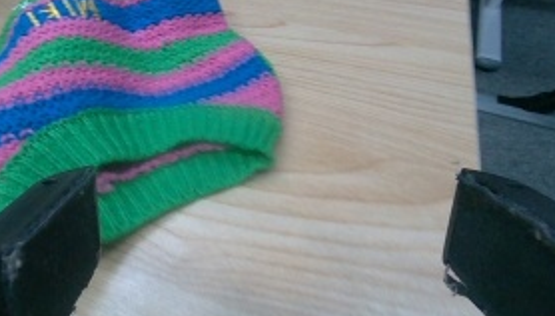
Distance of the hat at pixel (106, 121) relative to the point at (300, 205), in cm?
8.1 centimeters

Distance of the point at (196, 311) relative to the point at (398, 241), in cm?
7.7 centimeters

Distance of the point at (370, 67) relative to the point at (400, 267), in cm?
12.2 centimeters

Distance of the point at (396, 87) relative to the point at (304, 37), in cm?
6.2 centimeters

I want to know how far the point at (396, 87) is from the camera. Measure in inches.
9.1 inches

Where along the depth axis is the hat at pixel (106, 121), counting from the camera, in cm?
15.8 centimeters

